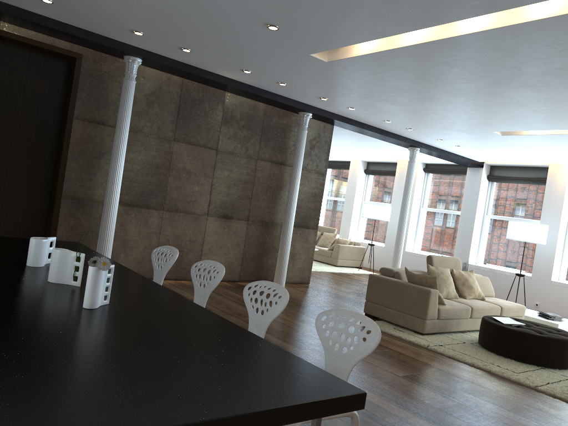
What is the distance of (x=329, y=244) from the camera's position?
1336 centimetres

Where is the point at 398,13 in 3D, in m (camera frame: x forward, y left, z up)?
(3.97, -0.93, 1.61)

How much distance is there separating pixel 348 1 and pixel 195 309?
2772 mm

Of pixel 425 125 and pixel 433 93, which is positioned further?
pixel 425 125

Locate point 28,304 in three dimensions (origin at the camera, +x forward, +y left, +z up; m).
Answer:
(2.08, 1.08, -0.39)

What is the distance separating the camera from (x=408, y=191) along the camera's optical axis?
9.91m

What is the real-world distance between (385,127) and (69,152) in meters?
5.31

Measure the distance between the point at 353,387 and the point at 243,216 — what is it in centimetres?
626

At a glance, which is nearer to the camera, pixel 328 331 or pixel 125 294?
pixel 125 294

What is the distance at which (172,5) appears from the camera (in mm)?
4548

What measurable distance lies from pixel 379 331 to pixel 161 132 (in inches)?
209

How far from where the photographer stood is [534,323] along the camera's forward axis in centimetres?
609

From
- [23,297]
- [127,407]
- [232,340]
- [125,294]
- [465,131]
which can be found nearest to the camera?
[127,407]

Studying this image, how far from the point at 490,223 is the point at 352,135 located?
396cm

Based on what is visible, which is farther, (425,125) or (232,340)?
(425,125)

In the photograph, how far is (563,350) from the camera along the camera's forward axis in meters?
5.31

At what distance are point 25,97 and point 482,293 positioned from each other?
6.81 m

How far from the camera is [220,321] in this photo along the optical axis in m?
2.29

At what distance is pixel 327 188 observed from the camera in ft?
51.6

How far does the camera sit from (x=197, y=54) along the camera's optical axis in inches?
236

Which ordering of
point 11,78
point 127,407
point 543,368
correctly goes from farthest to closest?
point 11,78, point 543,368, point 127,407

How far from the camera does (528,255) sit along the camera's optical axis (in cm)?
1058

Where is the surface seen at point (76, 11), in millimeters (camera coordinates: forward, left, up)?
(5146, 2173, 2104)
